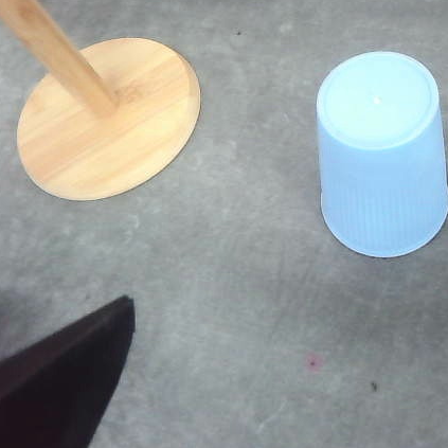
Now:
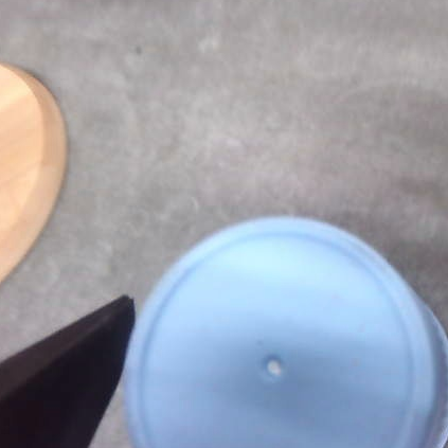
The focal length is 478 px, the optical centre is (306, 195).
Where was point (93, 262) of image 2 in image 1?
[225, 151]
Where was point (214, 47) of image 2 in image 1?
[289, 29]
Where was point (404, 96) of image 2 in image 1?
[412, 52]
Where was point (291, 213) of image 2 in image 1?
hidden
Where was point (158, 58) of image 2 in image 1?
[253, 37]
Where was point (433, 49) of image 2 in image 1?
[428, 25]
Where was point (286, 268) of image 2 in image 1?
[378, 68]
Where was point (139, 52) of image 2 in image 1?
[239, 33]
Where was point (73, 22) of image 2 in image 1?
[192, 17]
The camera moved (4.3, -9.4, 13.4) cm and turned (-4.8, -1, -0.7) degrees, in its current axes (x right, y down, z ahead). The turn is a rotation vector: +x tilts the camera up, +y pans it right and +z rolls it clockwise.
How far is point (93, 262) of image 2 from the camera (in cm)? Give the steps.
In image 1: (225, 151)
Lens distortion: small
Without the rotation = (225, 151) rotated by (4.8, 1, 0.7) degrees = (233, 109)
Disparity in y = 109 − 262 = -153 px
Pixels from centre = 109 − 195 = -86 px
Depth = (focal length × move down − pixels from centre × move ahead) / disparity = (478 × (-9.4) − (-86) × 13.4) / (-153) = (-4493.2 − (-1152.4)) / (-153) = -3340.8 / (-153) = 21.8 cm
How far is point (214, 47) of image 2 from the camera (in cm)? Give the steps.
In image 1: (289, 29)
Lens distortion: small
Without the rotation = (289, 29) rotated by (4.8, 1, 0.7) degrees = (299, -17)
Disparity in x = 299 − 214 = 85 px
Pixels from centre = 299 − 306 = -7 px
Depth = (focal length × move right − pixels from centre × move ahead) / disparity = (478 × 4.3 − (-7) × 13.4) / 85 = (2055.4 − (-93.8)) / 85 = 2149.2 / 85 = 25.3 cm
